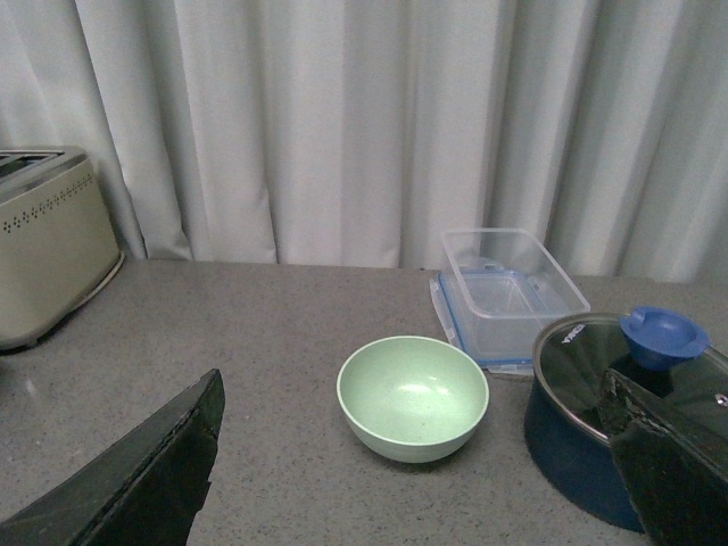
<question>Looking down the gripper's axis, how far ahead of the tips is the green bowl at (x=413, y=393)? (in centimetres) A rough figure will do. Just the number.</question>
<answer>26</answer>
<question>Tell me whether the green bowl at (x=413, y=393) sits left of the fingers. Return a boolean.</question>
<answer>false</answer>
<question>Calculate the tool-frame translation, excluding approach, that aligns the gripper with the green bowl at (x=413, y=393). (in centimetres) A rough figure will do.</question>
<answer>4 to the right; 26 down</answer>
